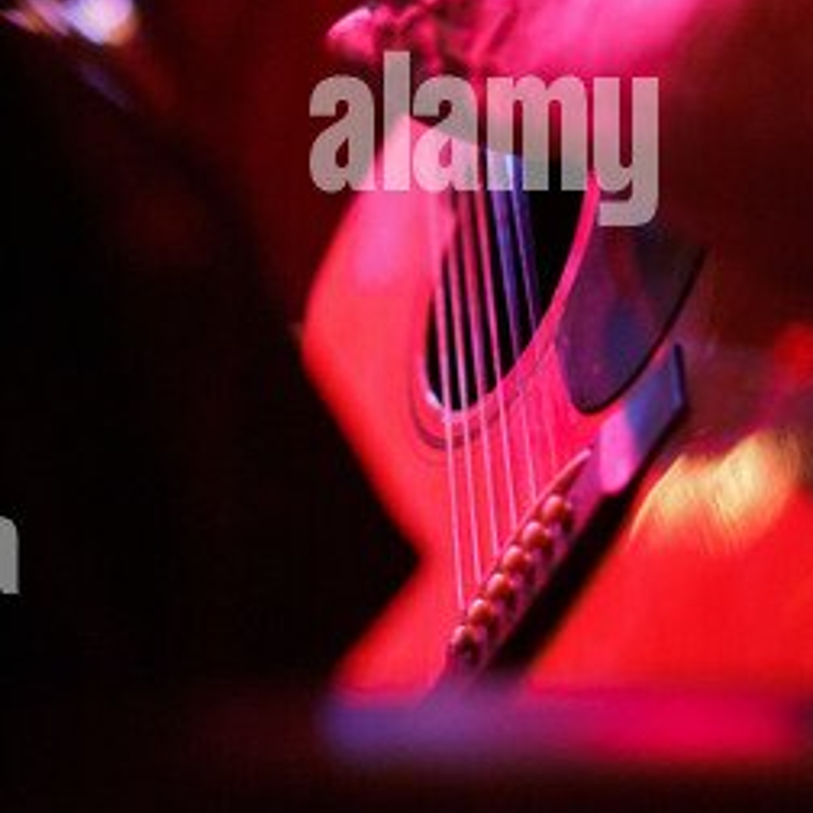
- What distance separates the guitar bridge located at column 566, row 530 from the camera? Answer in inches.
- Looks like 35.6 inches.
